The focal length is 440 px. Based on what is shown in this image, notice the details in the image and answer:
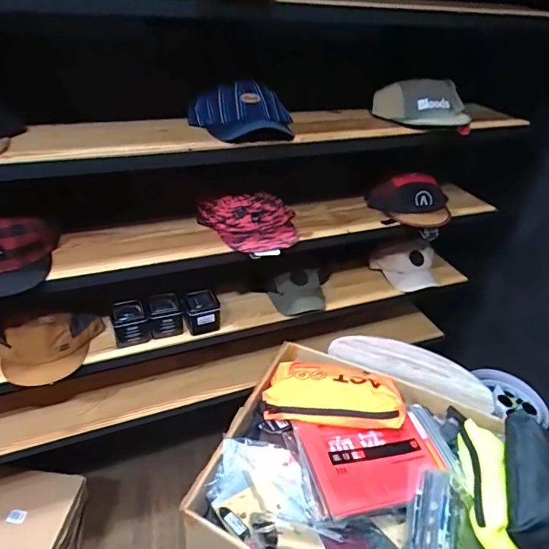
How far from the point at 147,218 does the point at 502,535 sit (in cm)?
92.3

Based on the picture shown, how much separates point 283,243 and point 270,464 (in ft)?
1.531

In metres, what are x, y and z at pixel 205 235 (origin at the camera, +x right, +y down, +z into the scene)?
(-0.157, -0.089, 0.999)

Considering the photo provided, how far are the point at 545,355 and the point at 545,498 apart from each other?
0.607 metres

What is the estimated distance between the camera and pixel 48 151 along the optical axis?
745 millimetres

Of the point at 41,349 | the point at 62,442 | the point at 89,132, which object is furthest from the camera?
the point at 62,442

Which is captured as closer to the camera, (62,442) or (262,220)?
(262,220)

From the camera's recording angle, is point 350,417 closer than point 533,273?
Yes

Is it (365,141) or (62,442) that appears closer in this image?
(365,141)

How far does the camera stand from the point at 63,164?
742mm

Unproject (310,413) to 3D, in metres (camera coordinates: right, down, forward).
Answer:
(0.074, 0.287, 0.903)

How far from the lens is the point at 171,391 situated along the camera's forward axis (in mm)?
1254

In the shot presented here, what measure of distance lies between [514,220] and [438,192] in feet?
1.436

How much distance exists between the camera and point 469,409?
1.098m

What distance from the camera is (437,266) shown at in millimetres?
1318

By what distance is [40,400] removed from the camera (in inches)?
47.49

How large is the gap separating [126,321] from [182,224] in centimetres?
25.7

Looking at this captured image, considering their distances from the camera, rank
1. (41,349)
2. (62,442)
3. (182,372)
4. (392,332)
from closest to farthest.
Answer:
(41,349) → (62,442) → (182,372) → (392,332)

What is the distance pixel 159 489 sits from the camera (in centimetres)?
168.6

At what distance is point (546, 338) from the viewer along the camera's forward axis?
125.9 cm

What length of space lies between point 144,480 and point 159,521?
0.567 feet

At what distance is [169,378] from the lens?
50.54 inches

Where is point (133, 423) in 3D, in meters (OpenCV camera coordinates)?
(-0.375, 0.398, 1.165)
